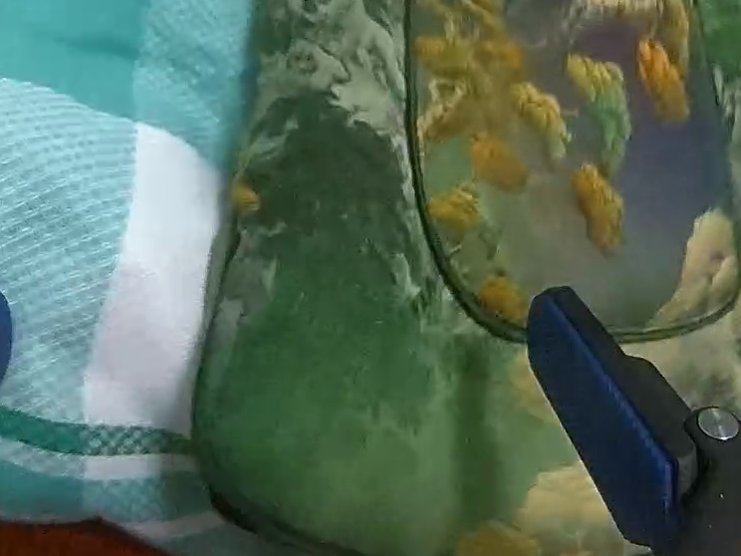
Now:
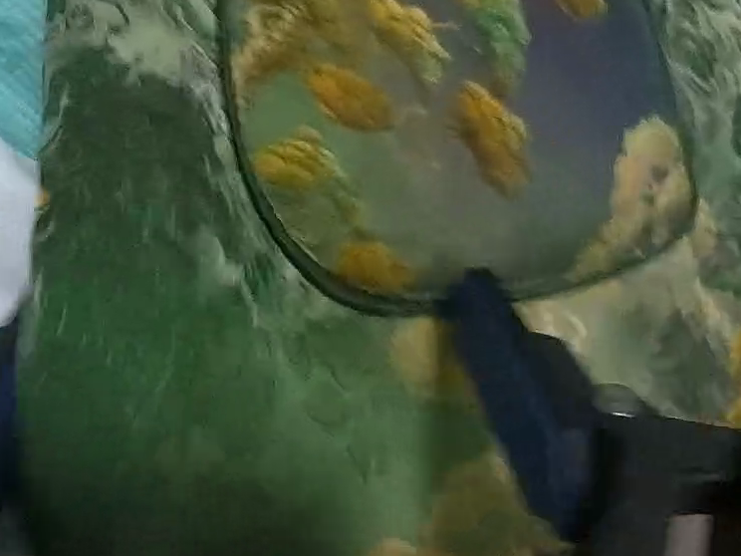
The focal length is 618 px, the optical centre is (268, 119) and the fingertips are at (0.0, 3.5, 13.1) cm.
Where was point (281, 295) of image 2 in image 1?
[438, 312]
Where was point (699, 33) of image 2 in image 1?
out of view
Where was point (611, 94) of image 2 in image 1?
[686, 185]
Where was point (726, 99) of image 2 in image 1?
out of view
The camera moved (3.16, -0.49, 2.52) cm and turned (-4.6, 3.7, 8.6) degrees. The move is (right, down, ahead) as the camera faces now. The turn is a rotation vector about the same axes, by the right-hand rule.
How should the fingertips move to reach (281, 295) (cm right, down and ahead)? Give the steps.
Match in image 1: (438, 312)
Lens distortion: too large to triangulate
Estimated depth: about 10.5 cm
Right of the camera = (x - centre x) * depth / focal length = (281 - 268) * 10.5 / 618 = 0.2 cm
Down from the camera = (y - centre y) * depth / focal length = (295 - 119) * 10.5 / 618 = 3.0 cm
Offset = (right, down, depth) - fingertips = (0.2, 3.0, 10.5) - (0.0, 3.5, 13.1) = (0.2, -0.5, -2.6) cm
Between the fingers? maybe
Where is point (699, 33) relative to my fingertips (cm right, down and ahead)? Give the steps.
Match in image 1: out of view, so can't triangulate
Estimated depth: about 17.0 cm
Right of the camera: about 14.6 cm
Down from the camera: about -2.9 cm
Offset = (right, down, depth) - fingertips = (14.6, -2.9, 17.0) - (0.0, 3.5, 13.1) = (14.6, -6.4, 3.9) cm
Between the fingers? no
